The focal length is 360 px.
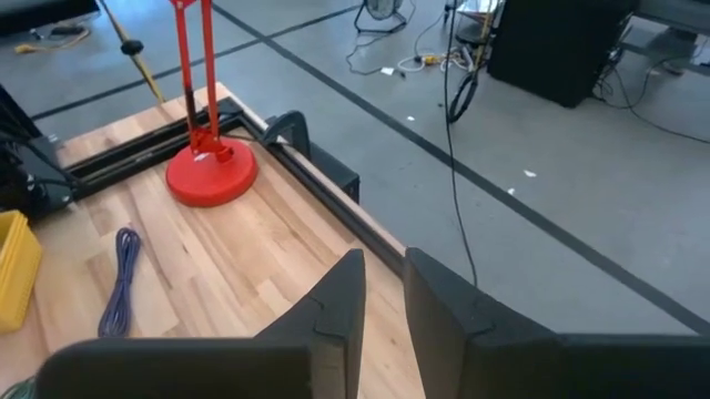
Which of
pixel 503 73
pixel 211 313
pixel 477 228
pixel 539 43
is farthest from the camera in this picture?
pixel 503 73

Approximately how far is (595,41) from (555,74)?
259 millimetres

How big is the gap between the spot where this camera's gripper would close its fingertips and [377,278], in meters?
0.38

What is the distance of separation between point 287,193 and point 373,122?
1578mm

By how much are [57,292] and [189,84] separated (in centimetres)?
32.9

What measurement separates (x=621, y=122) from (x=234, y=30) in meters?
2.82

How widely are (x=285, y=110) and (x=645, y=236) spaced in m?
1.92

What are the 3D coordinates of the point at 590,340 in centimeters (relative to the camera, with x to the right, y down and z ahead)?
(2.5, 1.4, 3.7)

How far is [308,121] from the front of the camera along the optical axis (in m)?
2.10

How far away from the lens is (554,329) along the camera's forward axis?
4.189 feet

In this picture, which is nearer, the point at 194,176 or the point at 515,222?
the point at 194,176

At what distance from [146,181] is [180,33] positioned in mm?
279

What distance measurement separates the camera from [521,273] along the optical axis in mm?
1425

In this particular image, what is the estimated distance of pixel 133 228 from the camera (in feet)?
1.78

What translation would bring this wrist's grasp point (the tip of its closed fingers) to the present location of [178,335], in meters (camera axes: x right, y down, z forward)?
(-0.222, 0.144, 0.326)

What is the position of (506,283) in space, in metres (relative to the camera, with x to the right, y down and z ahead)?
(0.603, 0.319, 1.401)

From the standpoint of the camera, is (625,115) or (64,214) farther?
(625,115)

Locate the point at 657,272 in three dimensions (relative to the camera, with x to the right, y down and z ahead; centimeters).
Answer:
(121.5, 28.1, 141.8)

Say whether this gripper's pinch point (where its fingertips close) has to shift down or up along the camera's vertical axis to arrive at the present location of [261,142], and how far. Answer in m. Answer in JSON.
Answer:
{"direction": "up", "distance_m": 0.124}

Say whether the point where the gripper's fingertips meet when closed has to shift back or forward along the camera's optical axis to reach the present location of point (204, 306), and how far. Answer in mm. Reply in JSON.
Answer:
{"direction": "forward", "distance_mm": 350}

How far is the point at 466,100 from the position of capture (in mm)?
1911

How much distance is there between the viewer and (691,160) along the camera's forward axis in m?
1.83

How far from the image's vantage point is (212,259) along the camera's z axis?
19.92 inches

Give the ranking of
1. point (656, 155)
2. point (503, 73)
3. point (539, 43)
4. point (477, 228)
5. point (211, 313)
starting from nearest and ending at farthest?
point (211, 313)
point (477, 228)
point (656, 155)
point (539, 43)
point (503, 73)

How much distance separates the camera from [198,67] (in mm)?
2531

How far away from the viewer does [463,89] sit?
2.01m

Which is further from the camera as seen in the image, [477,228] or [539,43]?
[539,43]
